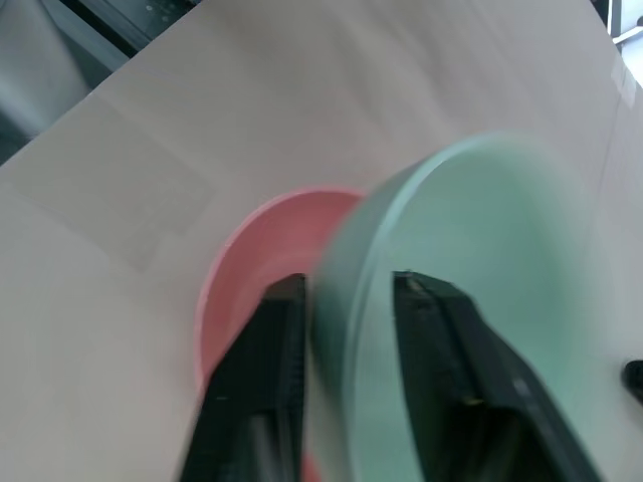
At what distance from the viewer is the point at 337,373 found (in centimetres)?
8.1

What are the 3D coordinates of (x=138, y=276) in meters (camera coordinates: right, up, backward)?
(-0.084, -0.017, -0.187)

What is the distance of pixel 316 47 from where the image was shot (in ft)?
0.880

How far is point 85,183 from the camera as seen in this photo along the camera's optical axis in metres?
0.183

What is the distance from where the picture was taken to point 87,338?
0.171 metres

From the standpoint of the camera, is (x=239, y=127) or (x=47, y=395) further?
(x=239, y=127)

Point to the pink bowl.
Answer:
(252, 260)

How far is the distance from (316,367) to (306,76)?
220 millimetres

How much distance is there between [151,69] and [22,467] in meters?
0.189

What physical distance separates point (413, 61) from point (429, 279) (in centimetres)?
28.5

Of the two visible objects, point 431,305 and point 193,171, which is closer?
point 431,305

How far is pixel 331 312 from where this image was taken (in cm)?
8.5

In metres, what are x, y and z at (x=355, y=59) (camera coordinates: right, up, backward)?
(0.028, 0.131, -0.285)

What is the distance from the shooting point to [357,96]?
0.918 ft

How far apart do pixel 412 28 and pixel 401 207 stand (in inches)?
11.55

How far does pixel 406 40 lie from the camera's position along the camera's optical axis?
0.318 m

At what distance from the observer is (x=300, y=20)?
0.869 ft

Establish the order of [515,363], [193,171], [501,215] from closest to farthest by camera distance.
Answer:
1. [515,363]
2. [501,215]
3. [193,171]
